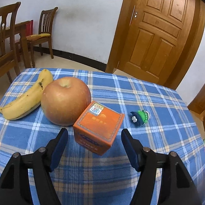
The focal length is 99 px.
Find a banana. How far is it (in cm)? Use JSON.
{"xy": [27, 97], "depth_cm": 12.7}
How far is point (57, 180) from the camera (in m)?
0.09
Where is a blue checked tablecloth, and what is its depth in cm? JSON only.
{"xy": [152, 102], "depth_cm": 22.0}
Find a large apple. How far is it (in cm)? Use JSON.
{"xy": [65, 101], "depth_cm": 10.7}
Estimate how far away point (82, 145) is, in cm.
12.4
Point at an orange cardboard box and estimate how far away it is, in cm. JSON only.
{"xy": [99, 127], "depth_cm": 9.8}
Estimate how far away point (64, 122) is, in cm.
12.2
